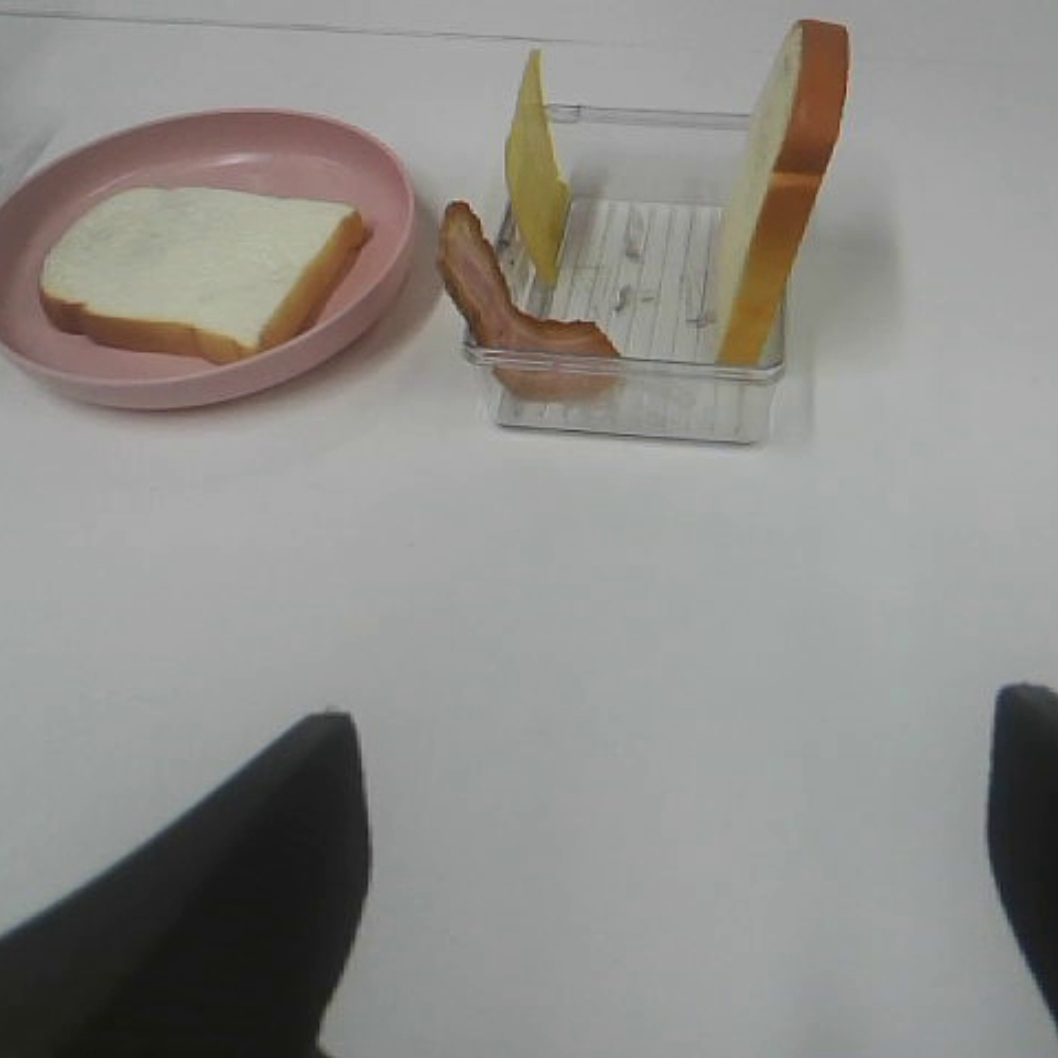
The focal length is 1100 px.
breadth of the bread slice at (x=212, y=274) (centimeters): 12.9
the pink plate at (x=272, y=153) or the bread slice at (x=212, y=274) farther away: pink plate
